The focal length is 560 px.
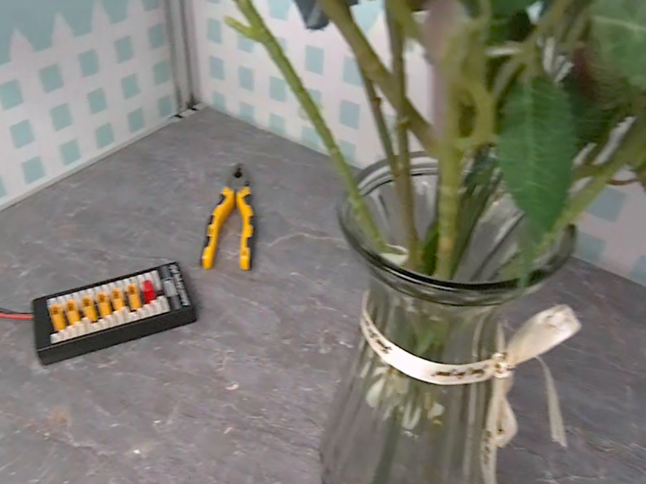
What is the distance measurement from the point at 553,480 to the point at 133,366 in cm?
33.2

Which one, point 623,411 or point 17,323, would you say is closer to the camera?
point 623,411

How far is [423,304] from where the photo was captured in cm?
27.2

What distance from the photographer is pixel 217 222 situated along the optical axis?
59.9 cm

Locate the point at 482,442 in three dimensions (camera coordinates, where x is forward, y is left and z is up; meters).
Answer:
(0.315, -0.085, -0.104)

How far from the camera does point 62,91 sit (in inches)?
28.96

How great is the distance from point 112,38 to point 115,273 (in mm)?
373

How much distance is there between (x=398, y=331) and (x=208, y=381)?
22.0 centimetres

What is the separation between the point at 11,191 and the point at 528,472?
0.684 m

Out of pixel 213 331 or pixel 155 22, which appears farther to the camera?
pixel 155 22

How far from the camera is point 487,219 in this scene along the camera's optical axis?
0.852 ft

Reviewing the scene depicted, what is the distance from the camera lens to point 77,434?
403 mm

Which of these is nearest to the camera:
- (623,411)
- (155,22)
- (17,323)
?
(623,411)

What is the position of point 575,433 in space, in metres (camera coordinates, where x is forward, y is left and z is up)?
(0.437, -0.183, -0.135)

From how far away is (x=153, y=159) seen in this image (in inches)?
28.90

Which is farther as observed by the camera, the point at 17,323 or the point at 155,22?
the point at 155,22

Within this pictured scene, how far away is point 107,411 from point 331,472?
0.623 ft

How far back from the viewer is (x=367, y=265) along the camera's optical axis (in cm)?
26.9

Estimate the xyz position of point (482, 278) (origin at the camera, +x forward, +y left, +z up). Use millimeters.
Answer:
(259, -67, -16)

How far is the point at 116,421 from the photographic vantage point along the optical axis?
16.39 inches

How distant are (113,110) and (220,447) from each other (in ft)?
1.861

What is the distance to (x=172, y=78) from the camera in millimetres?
877

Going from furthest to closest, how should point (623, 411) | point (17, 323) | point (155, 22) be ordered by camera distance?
point (155, 22), point (17, 323), point (623, 411)
